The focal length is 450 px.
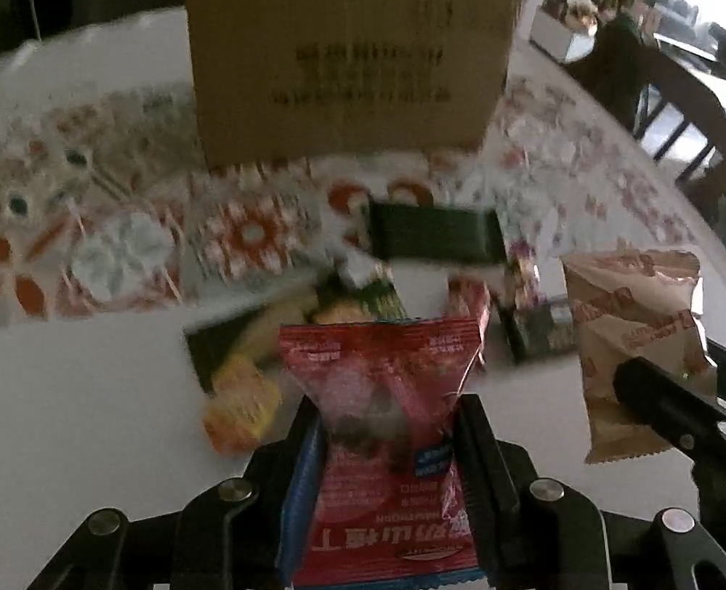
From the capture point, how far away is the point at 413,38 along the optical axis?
0.860 feet

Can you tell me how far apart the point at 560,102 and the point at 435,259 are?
32.9 cm

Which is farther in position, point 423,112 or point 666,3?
point 666,3

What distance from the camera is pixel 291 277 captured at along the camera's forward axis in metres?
0.26

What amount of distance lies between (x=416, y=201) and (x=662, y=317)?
205 mm

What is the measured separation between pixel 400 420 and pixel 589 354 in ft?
0.27

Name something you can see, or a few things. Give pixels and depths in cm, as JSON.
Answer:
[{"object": "red snack packet", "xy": [388, 433], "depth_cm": 10.7}, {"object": "green-yellow packet", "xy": [250, 353], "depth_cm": 21.7}, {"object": "brown cardboard box", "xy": [352, 48], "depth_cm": 26.0}, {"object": "dark green packet", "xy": [439, 233], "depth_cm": 28.0}, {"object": "tan packet", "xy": [635, 324], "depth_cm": 13.8}, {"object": "patterned runner", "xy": [32, 222], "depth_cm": 27.2}]

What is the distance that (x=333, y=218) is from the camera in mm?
295

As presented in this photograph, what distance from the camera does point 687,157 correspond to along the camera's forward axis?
52.3 centimetres

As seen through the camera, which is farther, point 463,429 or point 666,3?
point 666,3

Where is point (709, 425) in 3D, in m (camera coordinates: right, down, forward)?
(0.101, 0.039, 0.098)

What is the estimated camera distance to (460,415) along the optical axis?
0.11 meters

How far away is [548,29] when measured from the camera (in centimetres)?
200.3

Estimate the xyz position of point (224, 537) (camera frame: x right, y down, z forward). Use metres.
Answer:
(-0.023, 0.040, 0.063)

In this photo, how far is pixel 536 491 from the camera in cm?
7.1

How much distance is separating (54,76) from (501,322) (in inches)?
23.29

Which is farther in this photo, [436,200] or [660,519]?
[436,200]

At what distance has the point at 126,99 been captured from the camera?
0.38 metres
